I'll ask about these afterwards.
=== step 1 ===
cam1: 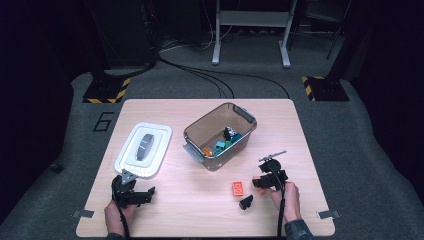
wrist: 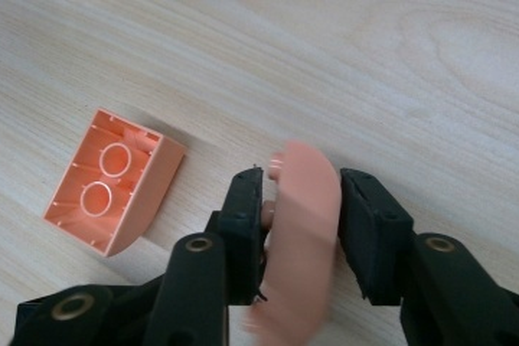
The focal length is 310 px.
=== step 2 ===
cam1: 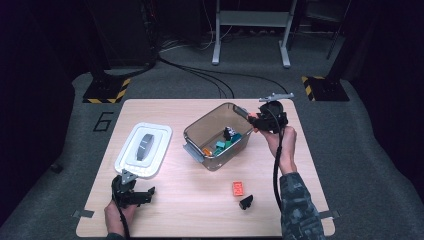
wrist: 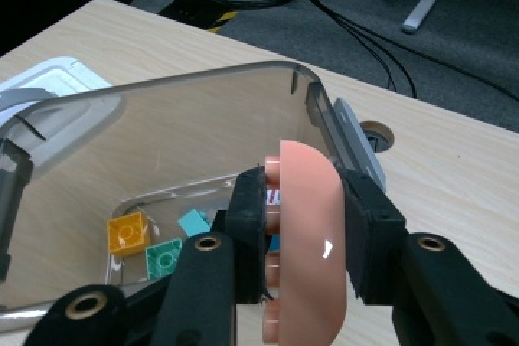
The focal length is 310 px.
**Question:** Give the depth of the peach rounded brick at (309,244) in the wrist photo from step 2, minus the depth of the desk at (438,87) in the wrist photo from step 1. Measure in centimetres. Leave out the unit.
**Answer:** -3.7

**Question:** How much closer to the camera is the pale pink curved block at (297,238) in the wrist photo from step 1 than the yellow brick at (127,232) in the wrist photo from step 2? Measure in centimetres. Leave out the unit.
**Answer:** 20.7

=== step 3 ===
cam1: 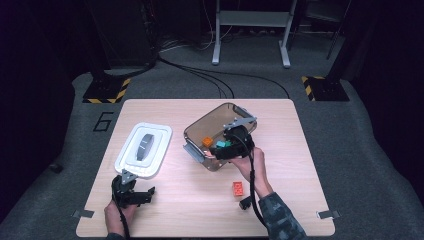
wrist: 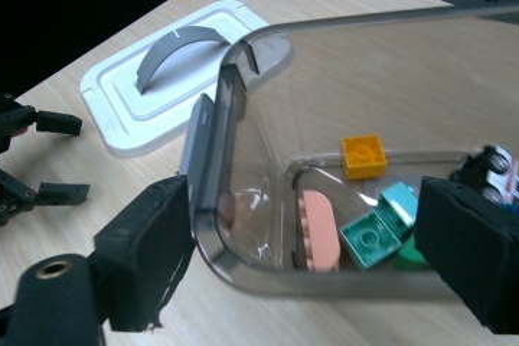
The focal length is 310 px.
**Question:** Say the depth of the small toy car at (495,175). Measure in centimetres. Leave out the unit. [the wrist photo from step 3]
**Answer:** 21.6

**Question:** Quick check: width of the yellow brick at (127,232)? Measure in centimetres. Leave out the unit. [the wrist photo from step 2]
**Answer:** 3.7

